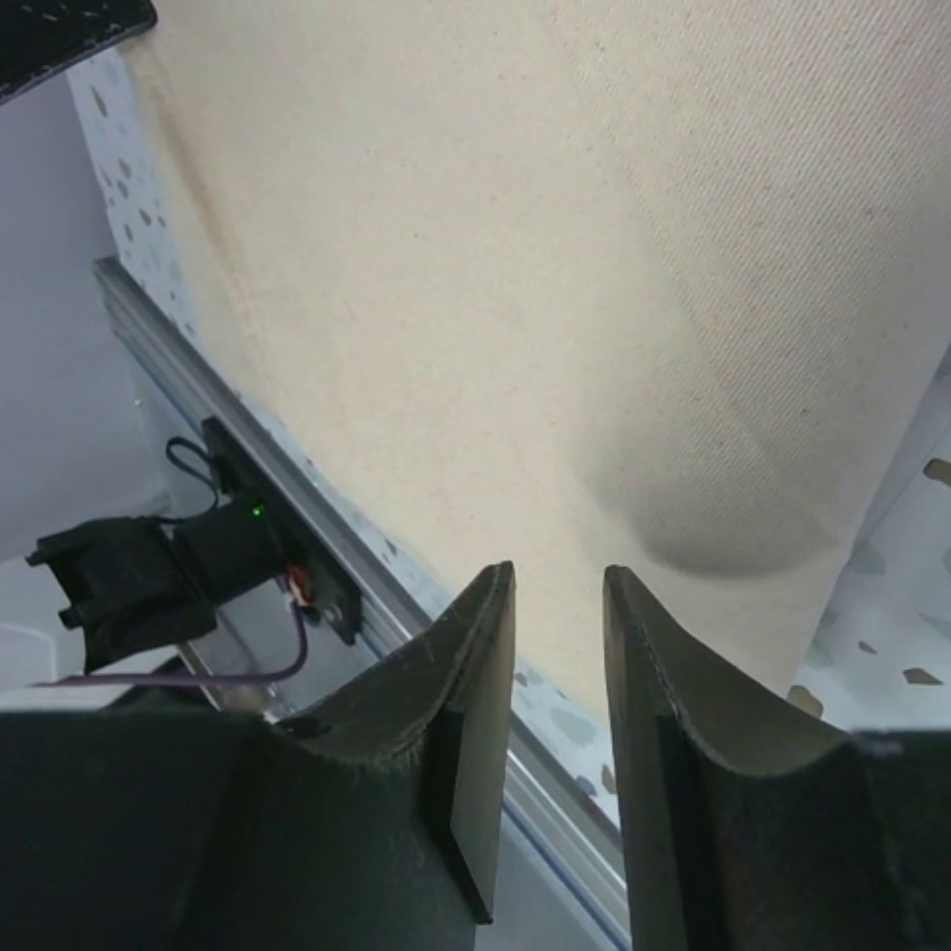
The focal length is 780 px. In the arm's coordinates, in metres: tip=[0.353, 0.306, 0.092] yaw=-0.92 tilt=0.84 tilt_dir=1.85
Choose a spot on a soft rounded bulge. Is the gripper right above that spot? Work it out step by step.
Soft rounded bulge: at (728, 520)
Where the gripper would land: (626, 538)
Error right in the picture ≈ 0.022 m
Error up in the picture ≈ 0.015 m
Picture right, in the arm's axes = (cos(yaw), sin(yaw)) = (cos(-0.92), sin(-0.92)) = (0.606, -0.796)
Picture up, in the arm's axes = (-sin(yaw), cos(yaw)) = (0.796, 0.606)
Move = error right * picture right + error up * picture up = 0.022 * (0.606, -0.796) + 0.015 * (0.796, 0.606) = (0.025, -0.008) m
Target = tip + move = (0.353, 0.306) + (0.025, -0.008) = (0.378, 0.298) m
Length of the move = sqrt(0.025^2 + (-0.008)^2) = 0.026 m
Lined up (within 0.02 m)? 0.026 >= 0.02, so no
